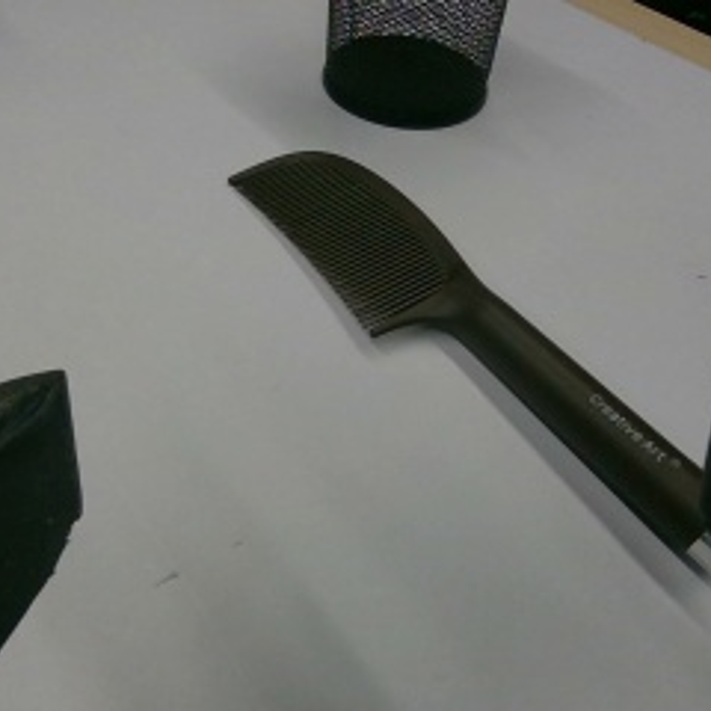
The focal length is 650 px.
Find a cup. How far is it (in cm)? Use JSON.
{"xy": [410, 48], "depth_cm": 27.6}
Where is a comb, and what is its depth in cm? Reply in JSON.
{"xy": [383, 259], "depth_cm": 23.5}
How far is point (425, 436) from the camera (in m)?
0.195
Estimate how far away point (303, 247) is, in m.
0.243
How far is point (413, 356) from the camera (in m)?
0.215
